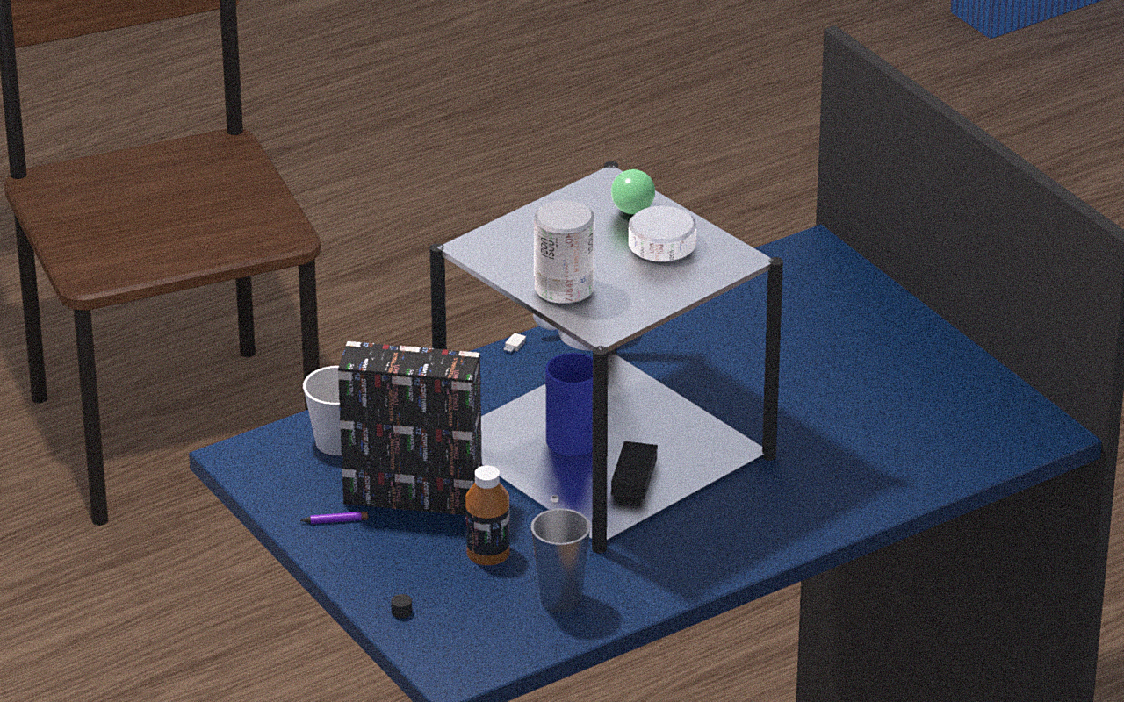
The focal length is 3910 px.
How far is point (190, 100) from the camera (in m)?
7.657
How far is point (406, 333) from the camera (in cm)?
699.0
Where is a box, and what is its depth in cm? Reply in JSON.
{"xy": [409, 426], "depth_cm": 490.7}
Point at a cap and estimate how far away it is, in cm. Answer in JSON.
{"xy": [401, 605], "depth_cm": 479.2}
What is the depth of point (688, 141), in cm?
752.7
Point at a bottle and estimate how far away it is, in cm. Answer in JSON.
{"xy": [487, 519], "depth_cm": 484.7}
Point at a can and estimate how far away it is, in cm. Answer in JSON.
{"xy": [662, 233], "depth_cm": 489.3}
